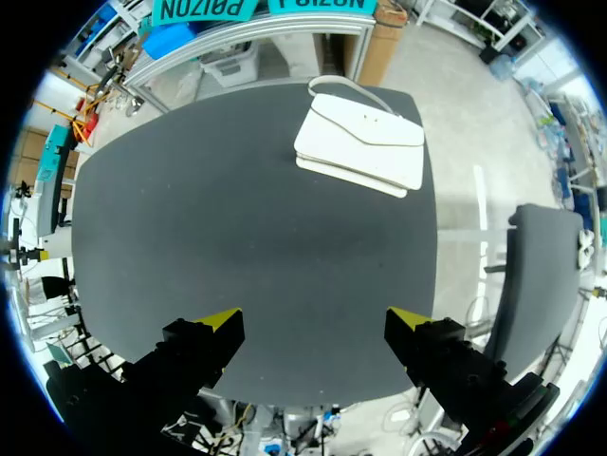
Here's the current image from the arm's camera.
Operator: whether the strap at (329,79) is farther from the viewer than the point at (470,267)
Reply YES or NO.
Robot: NO
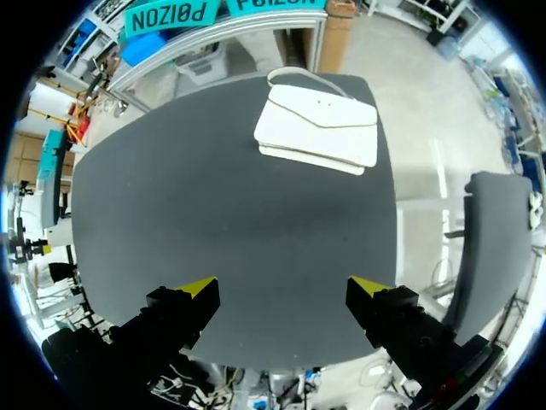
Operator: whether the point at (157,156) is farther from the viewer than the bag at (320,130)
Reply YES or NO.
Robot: YES
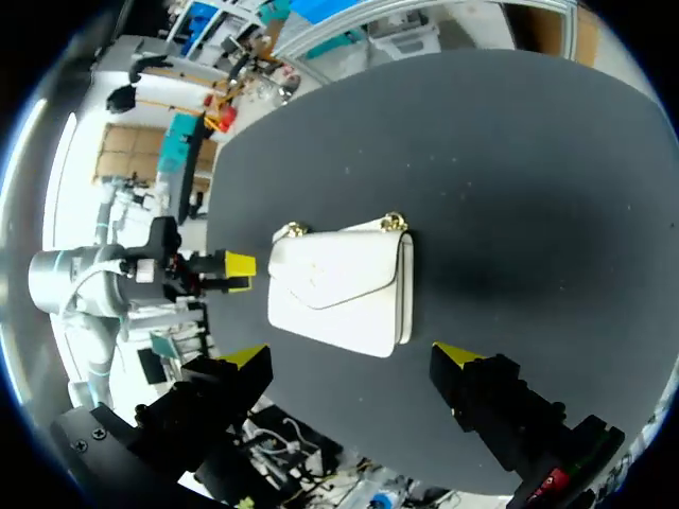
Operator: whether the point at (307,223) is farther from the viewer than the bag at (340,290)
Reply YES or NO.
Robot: YES
